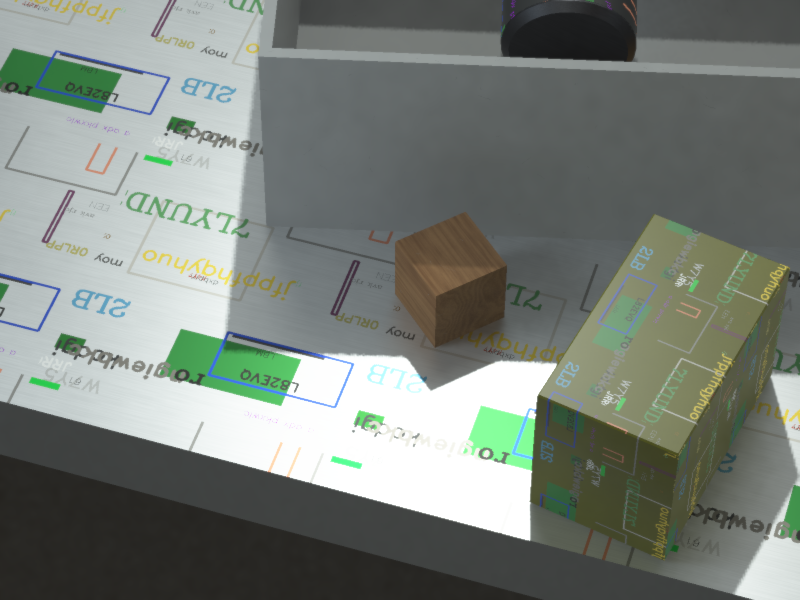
depth of the box seen at <656, 385>
(in m) 1.21
Can you tell how far the point at <644, 302> is from the camera, in m? 1.24
I'd like the distance from the camera to the block seen at <450, 279>. (in m) 1.31
Between the block seen at <450, 279> and the box seen at <656, 385>, how far is it, in m? 0.14
Is it the case that the point at <766, 511> lies farther from the camera than the point at <776, 14>? No.
Measure the straight-line distance from the point at <766, 511> to the point at <644, 302>. (in m) 0.12
